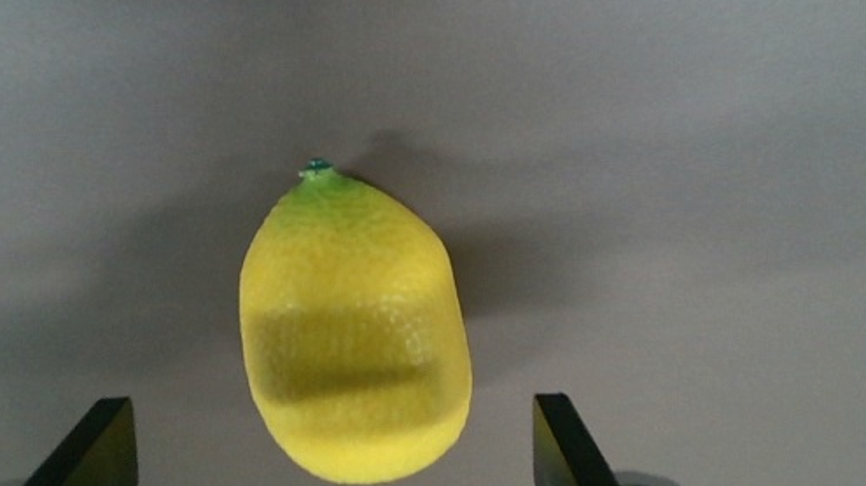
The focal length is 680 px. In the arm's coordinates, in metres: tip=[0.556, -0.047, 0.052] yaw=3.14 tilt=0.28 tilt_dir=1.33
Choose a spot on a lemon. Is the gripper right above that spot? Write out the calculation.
Lemon: pixel (350, 313)
Going straight down, the gripper lands at: (336, 400)
Error right in the picture: about 0.003 m
Error up in the picture: about 0.019 m
Picture right, in the arm's axes = (cos(yaw), sin(yaw)) = (cos(3.14), sin(3.14)) = (-1.000, 0.002)
Picture up, in the arm's axes = (-sin(yaw), cos(yaw)) = (-0.002, -1.000)
Move = error right * picture right + error up * picture up = 0.003 * (-1.000, 0.002) + 0.019 * (-0.002, -1.000) = (-0.003, -0.019) m
Target = tip + move = (0.556, -0.047) + (-0.003, -0.019) = (0.553, -0.066) m
Length of the move = sqrt((-0.003)^2 + (-0.019)^2) = 0.019 m
Lined up (within 0.02 m)? 0.019 < 0.02, so yes
